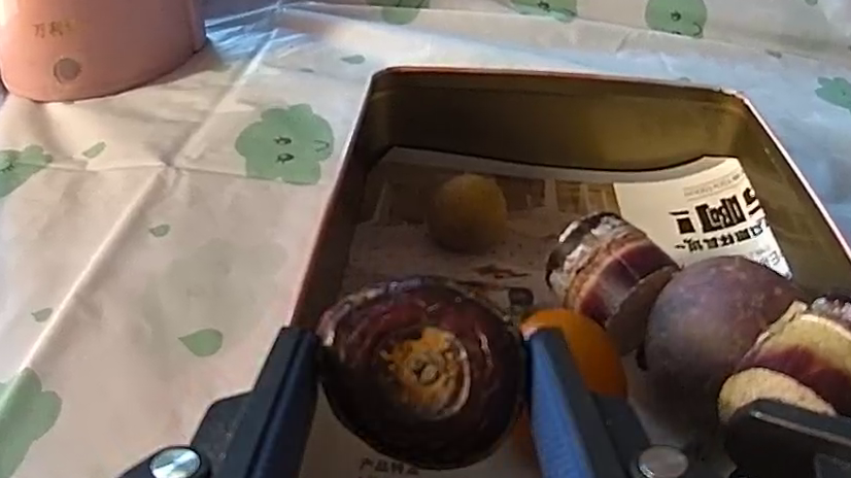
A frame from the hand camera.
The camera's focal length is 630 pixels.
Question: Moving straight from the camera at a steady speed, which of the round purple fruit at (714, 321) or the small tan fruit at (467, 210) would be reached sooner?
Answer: the round purple fruit

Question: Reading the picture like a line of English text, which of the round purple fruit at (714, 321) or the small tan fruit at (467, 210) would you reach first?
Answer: the small tan fruit

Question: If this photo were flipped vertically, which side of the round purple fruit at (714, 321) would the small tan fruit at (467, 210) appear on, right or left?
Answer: left

